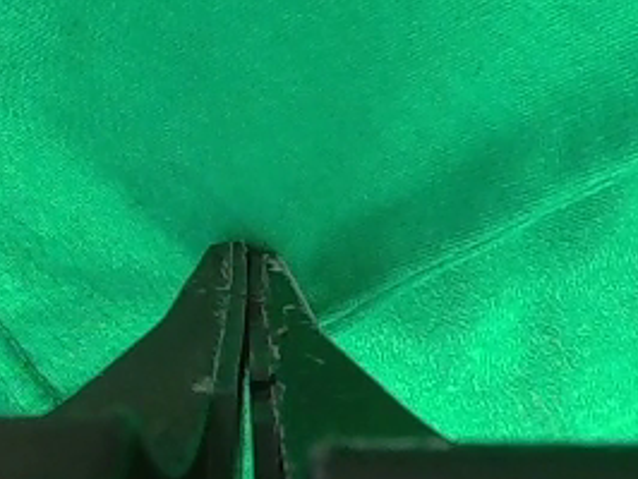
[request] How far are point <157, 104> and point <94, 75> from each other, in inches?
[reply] 0.4 in
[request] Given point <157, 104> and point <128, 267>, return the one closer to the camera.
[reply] point <157, 104>
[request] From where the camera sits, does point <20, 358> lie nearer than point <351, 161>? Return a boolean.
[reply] false
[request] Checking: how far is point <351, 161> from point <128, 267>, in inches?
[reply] 1.7 in
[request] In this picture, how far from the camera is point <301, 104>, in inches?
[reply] 5.0 in
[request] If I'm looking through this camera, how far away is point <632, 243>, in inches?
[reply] 5.3 in
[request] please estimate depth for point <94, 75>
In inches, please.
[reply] 5.0 in
